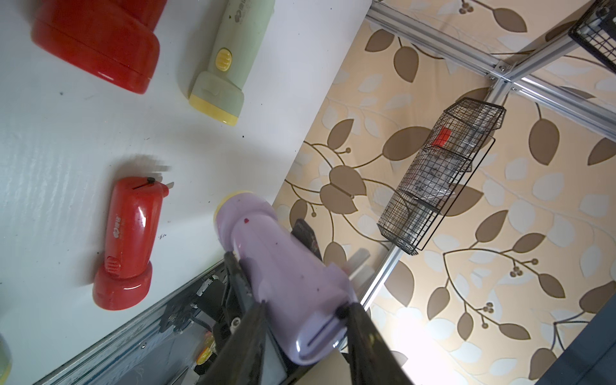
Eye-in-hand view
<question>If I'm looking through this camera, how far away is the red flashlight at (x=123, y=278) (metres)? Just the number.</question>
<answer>0.202</answer>
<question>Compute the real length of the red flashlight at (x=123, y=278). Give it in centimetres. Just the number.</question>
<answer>12.3</answer>
